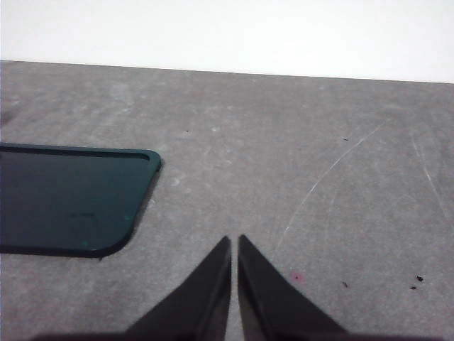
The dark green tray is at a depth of 12 inches.
